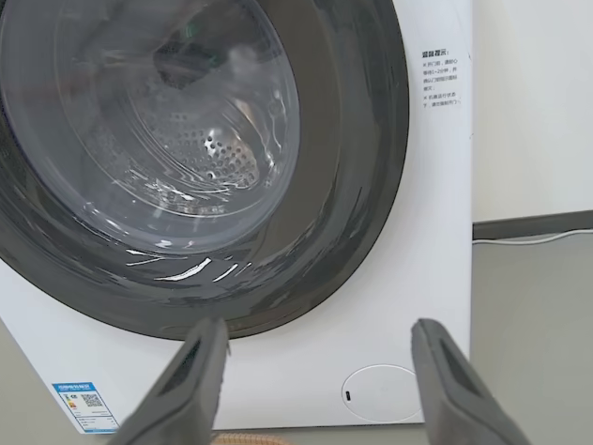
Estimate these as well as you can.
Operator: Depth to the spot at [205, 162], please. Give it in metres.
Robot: Roughly 0.517 metres.
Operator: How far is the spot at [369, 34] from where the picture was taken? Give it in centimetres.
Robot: About 36.8 centimetres from the camera.
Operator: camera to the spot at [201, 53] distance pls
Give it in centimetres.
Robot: Depth: 46.0 centimetres.
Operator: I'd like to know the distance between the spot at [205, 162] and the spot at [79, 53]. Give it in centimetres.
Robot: Estimated: 16.2 centimetres.
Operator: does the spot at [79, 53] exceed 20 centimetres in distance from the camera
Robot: yes
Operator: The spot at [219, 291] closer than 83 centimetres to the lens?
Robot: yes
